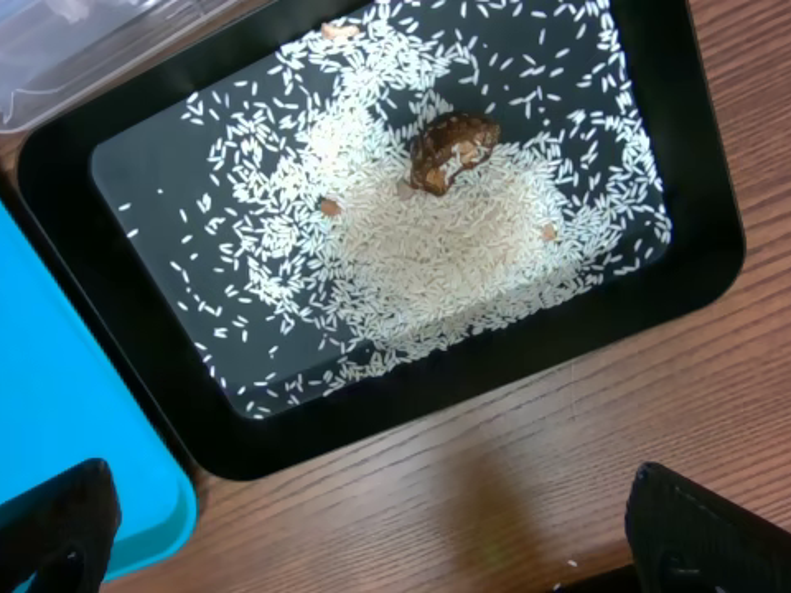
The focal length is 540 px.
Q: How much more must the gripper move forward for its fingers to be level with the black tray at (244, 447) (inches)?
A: 6.1 in
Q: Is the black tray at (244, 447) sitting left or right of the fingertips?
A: Left
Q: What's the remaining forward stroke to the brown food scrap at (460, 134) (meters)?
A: 0.166 m
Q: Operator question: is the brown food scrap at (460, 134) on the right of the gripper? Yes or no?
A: Yes
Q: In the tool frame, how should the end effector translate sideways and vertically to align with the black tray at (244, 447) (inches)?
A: Left 2.7 in; down 4.9 in
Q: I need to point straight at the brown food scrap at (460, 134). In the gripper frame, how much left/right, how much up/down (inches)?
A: Right 1.5 in; up 1.5 in
